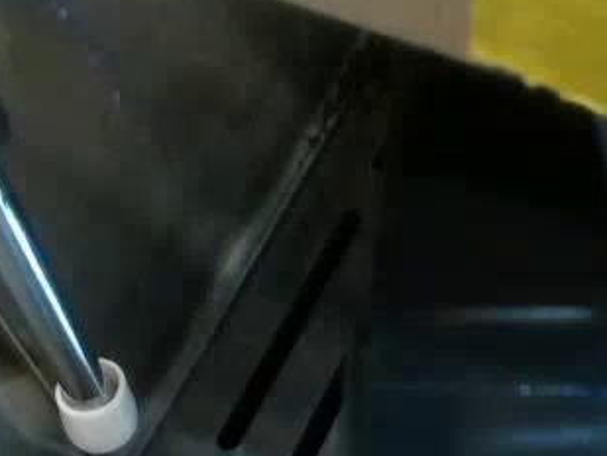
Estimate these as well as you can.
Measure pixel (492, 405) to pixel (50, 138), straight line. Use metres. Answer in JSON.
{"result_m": 0.129}
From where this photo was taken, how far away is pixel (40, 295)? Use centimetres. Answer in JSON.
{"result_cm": 18.7}
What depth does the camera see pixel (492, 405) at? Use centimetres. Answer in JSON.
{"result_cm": 8.4}
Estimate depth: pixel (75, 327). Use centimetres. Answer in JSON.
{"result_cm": 20.2}
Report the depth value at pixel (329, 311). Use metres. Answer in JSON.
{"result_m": 0.271}
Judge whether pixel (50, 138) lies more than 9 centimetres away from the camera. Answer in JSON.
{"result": true}
